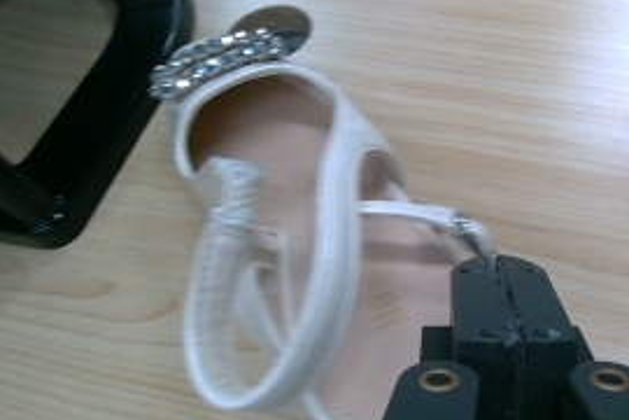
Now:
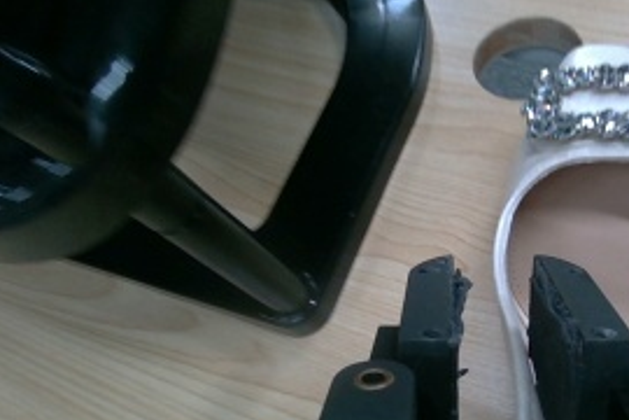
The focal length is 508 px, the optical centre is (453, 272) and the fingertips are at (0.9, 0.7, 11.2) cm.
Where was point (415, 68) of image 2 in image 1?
[169, 44]
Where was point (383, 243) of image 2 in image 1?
[135, 174]
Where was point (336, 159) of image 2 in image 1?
[92, 110]
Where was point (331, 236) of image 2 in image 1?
[83, 166]
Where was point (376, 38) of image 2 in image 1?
[139, 23]
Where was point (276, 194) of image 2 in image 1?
[36, 141]
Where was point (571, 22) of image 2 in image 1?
[306, 7]
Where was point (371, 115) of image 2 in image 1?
[126, 77]
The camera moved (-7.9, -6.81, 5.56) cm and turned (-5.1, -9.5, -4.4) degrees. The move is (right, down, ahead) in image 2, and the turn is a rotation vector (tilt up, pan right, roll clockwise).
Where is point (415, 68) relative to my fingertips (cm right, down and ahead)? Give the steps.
Same point in image 1: (169, 44)
Lens distortion: small
With the camera's turn undone = (169, 44) rotated by (5.1, 9.5, 4.4) degrees = (280, -11)
Parallax in x = 280 − 415 = -135 px
Pixels from centre = 280 − 453 = -173 px
Depth = (focal length × move right − pixels from centre × move ahead) / parallax = (508 × (-7.9) − (-173) × 5.56) / (-135) = (-4013.2 − (-961.88)) / (-135) = -3051.32 / (-135) = 22.6 cm
Right of the camera = (x − centre x) × depth / focal length = (415 − 453) × 22.6 / 508 = -1.7 cm
Down from the camera = (y − centre y) × depth / focal length = (68 − 272) × 22.6 / 508 = -9.1 cm
Offset = (right, down, depth) − fingertips = (-1.7, -9.1, 22.6) − (0.9, 0.7, 11.2) = (-2.6, -9.8, 11.4) cm
Between the fingers? no
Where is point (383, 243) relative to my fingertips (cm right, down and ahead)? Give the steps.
Same point in image 1: (135, 174)
Lens distortion: small
With the camera's turn undone = (135, 174) rotated by (5.1, 9.5, 4.4) degrees = (246, 117)
Parallax in x = 246 − 383 = -137 px
Pixels from centre = 246 − 453 = -207 px
Depth = (focal length × move right − pixels from centre × move ahead) / parallax = (508 × (-7.9) − (-207) × 5.56) / (-137) = (-4013.2 − (-1150.92)) / (-137) = -2862.28 / (-137) = 20.9 cm
Right of the camera = (x − centre x) × depth / focal length = (383 − 453) × 20.9 / 508 = -2.9 cm
Down from the camera = (y − centre y) × depth / focal length = (243 − 272) × 20.9 / 508 = -1.2 cm
Offset = (right, down, depth) − fingertips = (-2.9, -1.2, 20.9) − (0.9, 0.7, 11.2) = (-3.8, -1.9, 9.7) cm
Between the fingers? no
